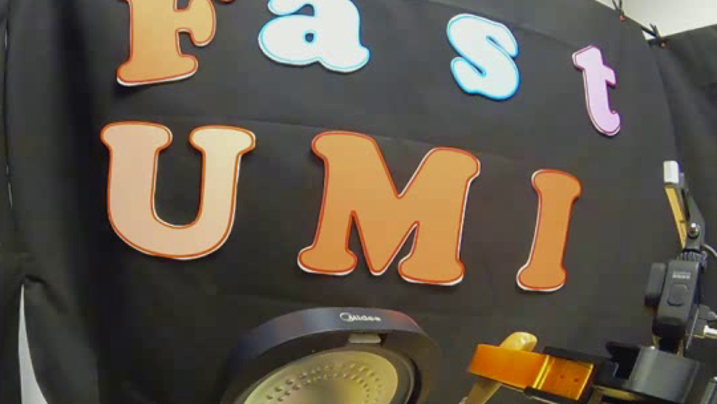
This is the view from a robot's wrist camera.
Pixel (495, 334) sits 35.1 in from the camera.
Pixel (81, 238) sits 31.5 in from the camera.
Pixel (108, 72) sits 30.4 in from the camera.
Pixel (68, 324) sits 31.1 in from the camera.
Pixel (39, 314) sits 29.2 in from the camera.
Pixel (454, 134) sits 34.5 in from the camera.
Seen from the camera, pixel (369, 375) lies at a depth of 16.2 in.
